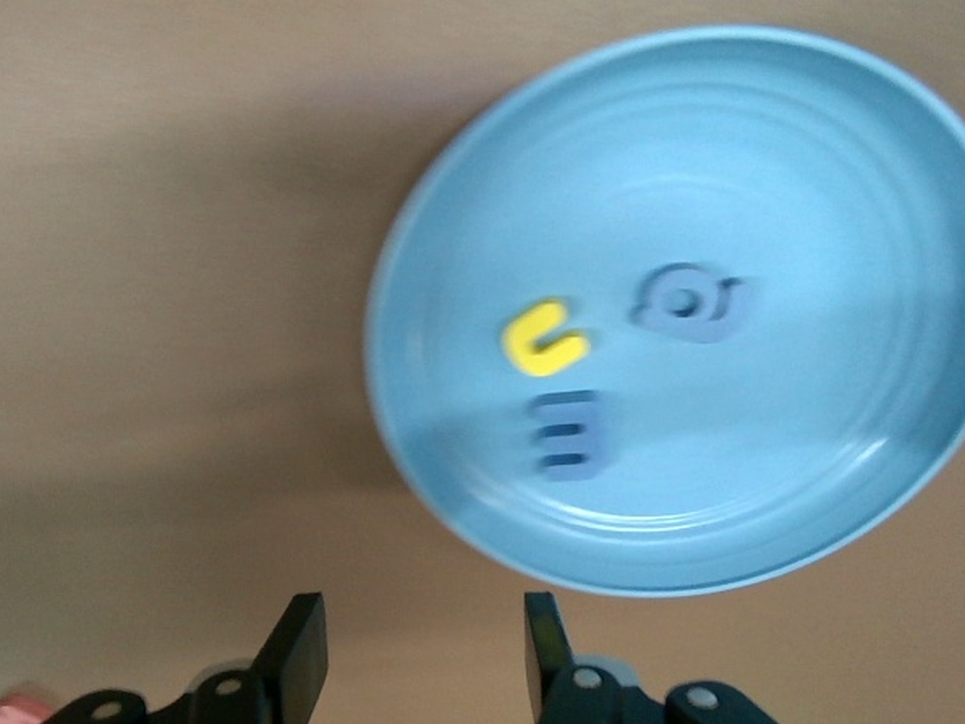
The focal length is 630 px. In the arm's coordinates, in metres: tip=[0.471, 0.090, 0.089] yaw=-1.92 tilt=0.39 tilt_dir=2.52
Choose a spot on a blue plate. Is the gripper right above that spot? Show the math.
Blue plate: pixel (675, 306)
Spot straight below the gripper: (457, 445)
Error right in the picture ≈ 0.074 m
Error up in the picture ≈ 0.055 m
Picture right, in the arm's axes = (cos(yaw), sin(yaw)) = (cos(-1.92), sin(-1.92)) = (-0.342, -0.940)
Picture up, in the arm's axes = (-sin(yaw), cos(yaw)) = (0.940, -0.342)
Move = error right * picture right + error up * picture up = 0.074 * (-0.342, -0.940) + 0.055 * (0.940, -0.342) = (0.026, -0.088) m
Goal = tip + move = (0.471, 0.090) + (0.026, -0.088) = (0.497, 0.002) m
Distance to move = sqrt(0.026^2 + (-0.088)^2) = 0.092 m
Lined up (within 0.02 m)? 0.092 >= 0.02, so no
